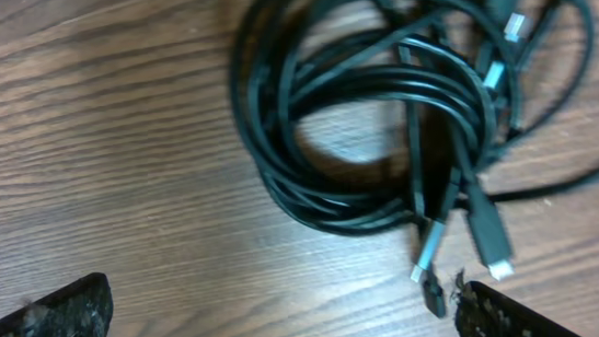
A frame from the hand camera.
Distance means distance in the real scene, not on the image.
point (518, 61) to point (233, 300) dist	18.4 cm.
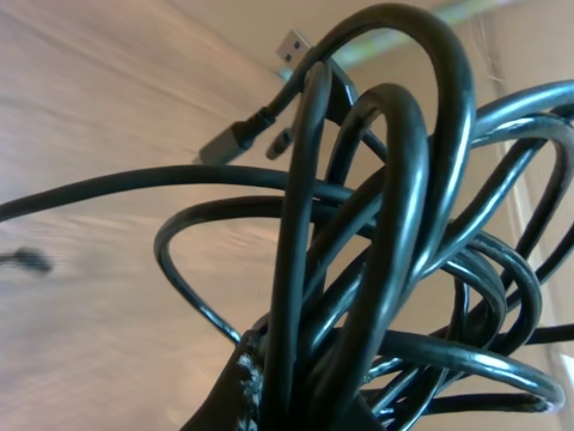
point (105, 331) to point (569, 274) dist	69.6 cm.
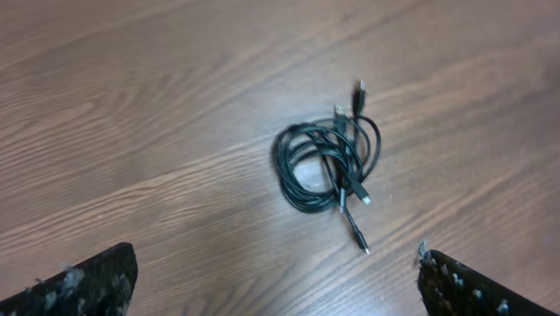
point (55, 264) to point (470, 86) dist	58.8 cm.
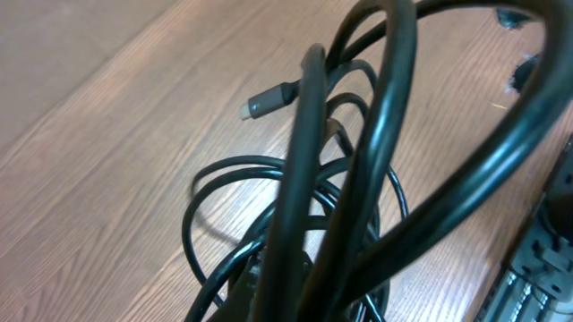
point (239, 38) to point (66, 130) dist	35.6 cm.
